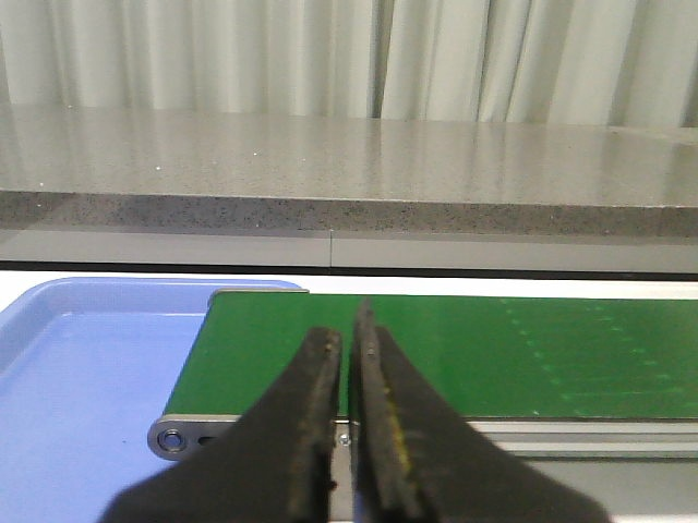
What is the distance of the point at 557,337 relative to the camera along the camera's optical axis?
387 mm

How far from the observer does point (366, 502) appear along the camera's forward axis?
0.294 feet

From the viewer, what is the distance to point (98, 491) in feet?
1.07

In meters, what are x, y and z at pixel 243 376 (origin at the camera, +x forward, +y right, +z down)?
(0.335, -0.066, 0.085)

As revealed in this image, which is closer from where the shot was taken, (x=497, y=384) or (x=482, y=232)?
(x=497, y=384)

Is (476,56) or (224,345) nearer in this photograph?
(224,345)

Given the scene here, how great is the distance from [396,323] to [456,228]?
22.6cm

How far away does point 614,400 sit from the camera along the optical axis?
323mm

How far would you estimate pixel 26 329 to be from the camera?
45.1 cm

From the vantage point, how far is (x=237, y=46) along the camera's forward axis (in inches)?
37.96

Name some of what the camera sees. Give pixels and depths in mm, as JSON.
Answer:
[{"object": "belt", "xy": [458, 349], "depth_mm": 369}, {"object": "blue tray", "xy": [87, 381], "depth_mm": 417}]

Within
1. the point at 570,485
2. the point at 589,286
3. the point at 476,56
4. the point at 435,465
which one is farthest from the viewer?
the point at 476,56

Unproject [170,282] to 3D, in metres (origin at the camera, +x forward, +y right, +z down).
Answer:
(0.511, -0.169, 0.041)

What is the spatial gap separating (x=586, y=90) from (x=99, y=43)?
87.9 cm

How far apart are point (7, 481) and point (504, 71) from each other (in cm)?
93.1

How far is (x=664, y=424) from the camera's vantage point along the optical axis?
31.0 centimetres

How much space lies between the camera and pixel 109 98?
3.266ft

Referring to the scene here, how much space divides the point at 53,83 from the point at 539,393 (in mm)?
1000
